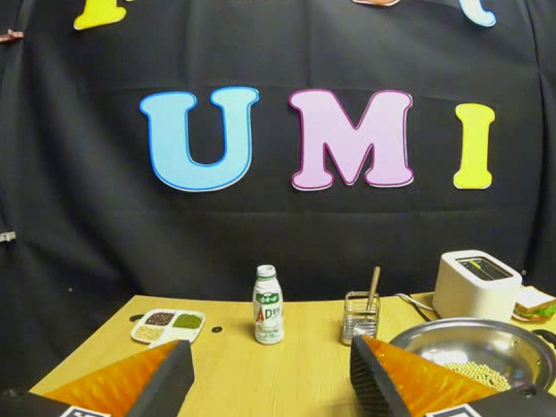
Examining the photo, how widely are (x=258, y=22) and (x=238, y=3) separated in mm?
105

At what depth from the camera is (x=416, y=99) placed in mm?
862

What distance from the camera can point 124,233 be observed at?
0.866 metres

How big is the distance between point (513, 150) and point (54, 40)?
1.586m

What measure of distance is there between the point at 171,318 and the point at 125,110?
656 millimetres

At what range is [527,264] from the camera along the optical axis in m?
0.887

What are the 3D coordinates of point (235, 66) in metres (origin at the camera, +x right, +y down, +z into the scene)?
(-0.116, -0.443, 0.827)

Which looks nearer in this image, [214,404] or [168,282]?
[214,404]

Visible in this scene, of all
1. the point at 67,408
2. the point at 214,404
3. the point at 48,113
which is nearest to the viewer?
the point at 67,408

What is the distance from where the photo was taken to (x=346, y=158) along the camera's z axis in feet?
2.873

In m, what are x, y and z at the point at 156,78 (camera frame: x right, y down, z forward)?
(-0.345, -0.414, 0.824)

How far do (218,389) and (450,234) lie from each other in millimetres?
791

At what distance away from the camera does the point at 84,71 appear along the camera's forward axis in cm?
81.9

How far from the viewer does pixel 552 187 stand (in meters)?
0.825

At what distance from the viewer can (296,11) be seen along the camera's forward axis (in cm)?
80.7

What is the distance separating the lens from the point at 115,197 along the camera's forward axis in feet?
2.798

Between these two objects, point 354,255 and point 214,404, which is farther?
point 354,255

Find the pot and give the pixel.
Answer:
(484, 351)
